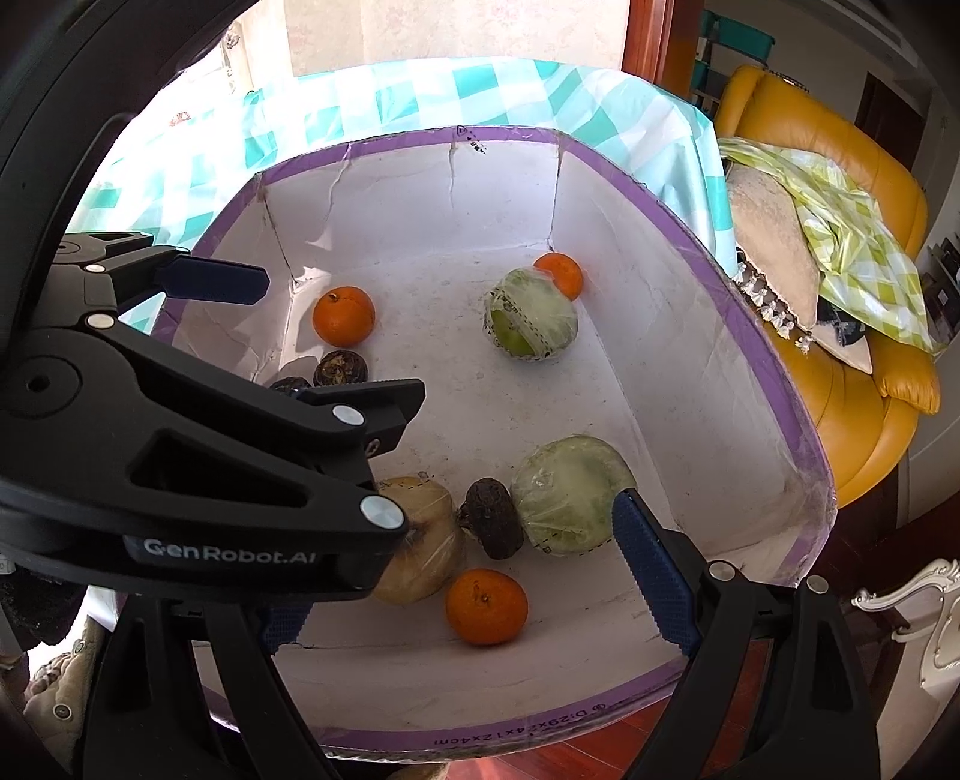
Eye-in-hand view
Taking depth into account, what's the distance between the dark brown fruit near x=488, y=513 and the orange fruit near x=485, y=599 in mm?
approx. 40 mm
width check, the dark brown fruit near x=488, y=513 vs 34 mm: is it wider
Return a boolean.
false
How far away does the dark brown fruit near x=488, y=513 sit from the point where this was shot in mm?
approx. 162 mm
Depth estimate for the orange fruit near x=485, y=599, please. (Unit: mm)
approx. 142 mm
